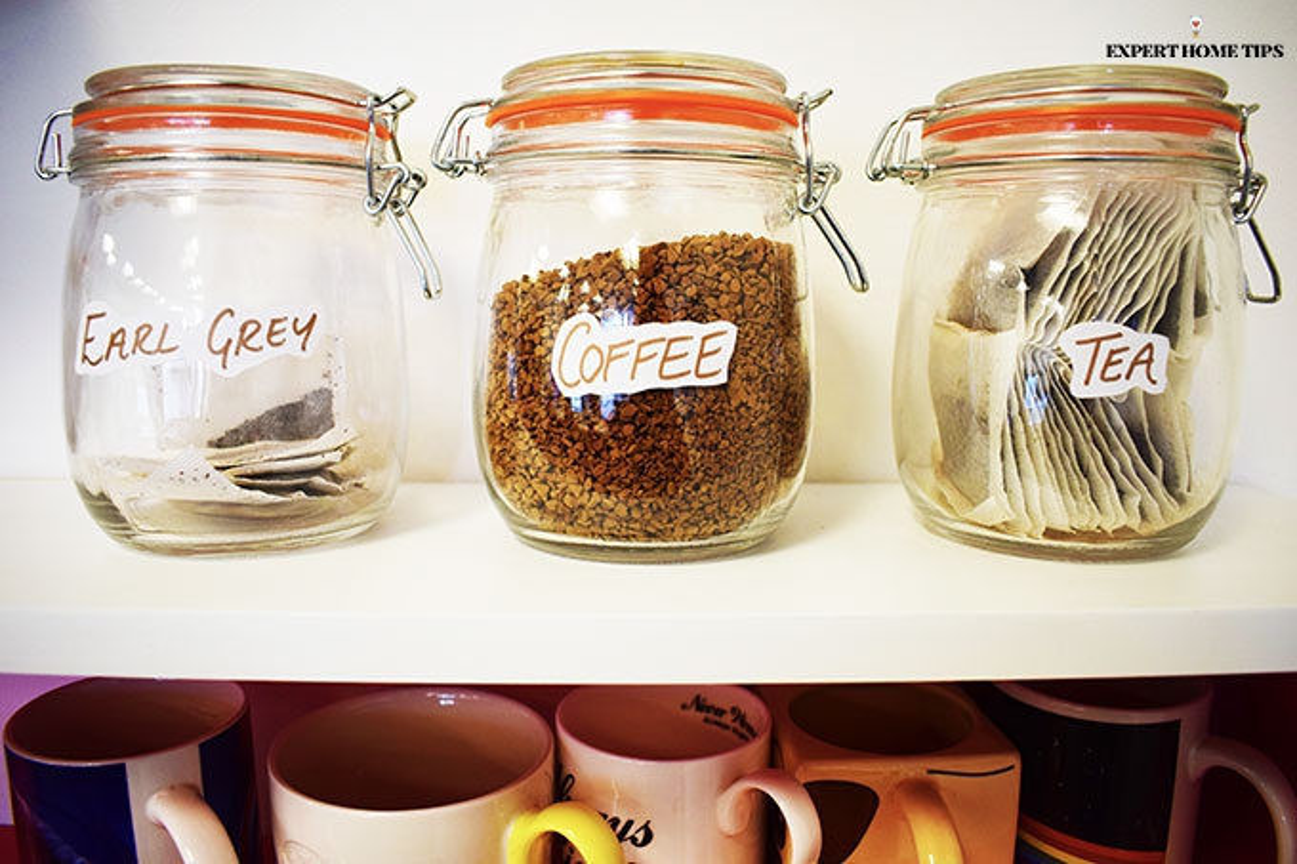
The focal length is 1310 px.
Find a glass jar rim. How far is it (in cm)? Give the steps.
Position in the image: (222, 117)
Edges: (73, 117), (390, 124)
Size in pixels = √((390 - 73)² + (124 - 117)²) = 317 px
Physical size ≈ 10.1 cm
Depth = focal length × physical size / size in pixels = 1310 × 10.1 / 317 = 41.7 cm
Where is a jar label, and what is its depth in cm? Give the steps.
Position in the image: (189, 340)
Edges: (77, 342), (319, 330)
Size in pixels = √((319 - 77)² + (342 - 330)²) = 242 px
Physical size ≈ 7.7 cm
Depth = focal length × physical size / size in pixels = 1310 × 7.7 / 242 = 41.7 cm
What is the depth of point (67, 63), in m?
0.52
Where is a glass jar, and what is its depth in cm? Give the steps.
Position in the image: (643, 300)
Edges: (643, 52), (647, 559)
Size in pixels = √((647 - 643)² + (559 - 52)²) = 507 px
Physical size ≈ 16.0 cm
Depth = focal length × physical size / size in pixels = 1310 × 16.0 / 507 = 41.3 cm
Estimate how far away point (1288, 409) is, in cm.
54.3
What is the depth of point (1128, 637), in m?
0.37
